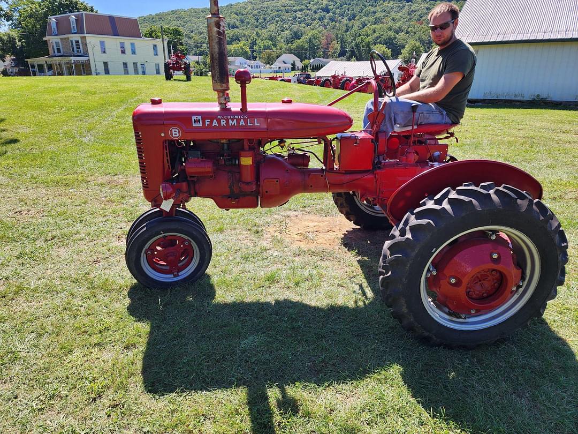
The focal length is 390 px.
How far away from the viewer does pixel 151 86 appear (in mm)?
18188

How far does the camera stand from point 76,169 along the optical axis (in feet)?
22.6

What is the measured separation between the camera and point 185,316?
304 cm

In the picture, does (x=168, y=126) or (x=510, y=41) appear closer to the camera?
(x=168, y=126)

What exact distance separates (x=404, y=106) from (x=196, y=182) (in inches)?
74.2

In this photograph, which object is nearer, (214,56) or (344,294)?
(214,56)

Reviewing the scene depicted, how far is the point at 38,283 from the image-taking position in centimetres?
347

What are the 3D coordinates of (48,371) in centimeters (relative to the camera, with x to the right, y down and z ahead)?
(-155, 100, 250)

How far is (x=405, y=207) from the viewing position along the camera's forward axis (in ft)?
9.29

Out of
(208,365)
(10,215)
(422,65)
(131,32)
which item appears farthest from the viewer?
(131,32)

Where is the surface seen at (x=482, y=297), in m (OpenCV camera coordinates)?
(1.35, 0.56, 2.70)

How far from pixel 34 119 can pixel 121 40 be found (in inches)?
1662

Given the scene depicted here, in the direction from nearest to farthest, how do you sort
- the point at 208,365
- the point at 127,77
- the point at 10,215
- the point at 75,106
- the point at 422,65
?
1. the point at 208,365
2. the point at 422,65
3. the point at 10,215
4. the point at 75,106
5. the point at 127,77

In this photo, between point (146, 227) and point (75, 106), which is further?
point (75, 106)

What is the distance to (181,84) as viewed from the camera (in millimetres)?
20125

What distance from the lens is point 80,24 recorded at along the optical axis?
4375 cm

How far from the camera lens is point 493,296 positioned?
2.67 meters

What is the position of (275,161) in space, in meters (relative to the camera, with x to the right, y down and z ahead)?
(-0.11, -0.48, 3.35)

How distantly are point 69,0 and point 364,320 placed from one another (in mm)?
67550

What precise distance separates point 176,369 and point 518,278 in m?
2.37

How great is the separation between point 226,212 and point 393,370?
320 centimetres

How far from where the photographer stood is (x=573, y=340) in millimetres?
2750

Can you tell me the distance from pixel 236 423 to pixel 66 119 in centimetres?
1096
